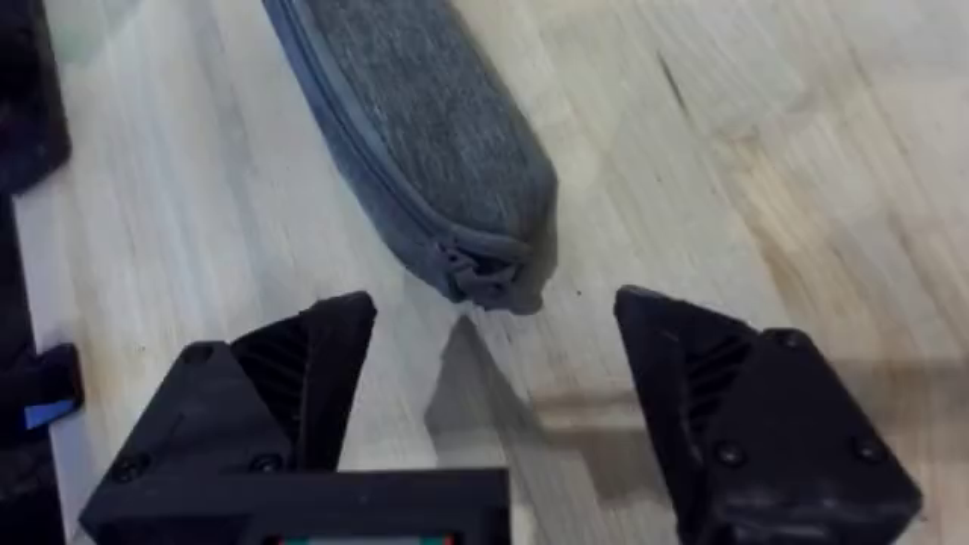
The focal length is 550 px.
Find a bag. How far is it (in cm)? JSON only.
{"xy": [442, 161], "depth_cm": 21.0}
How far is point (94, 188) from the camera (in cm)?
38.6
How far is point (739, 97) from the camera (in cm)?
23.6
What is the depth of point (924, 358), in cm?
20.3
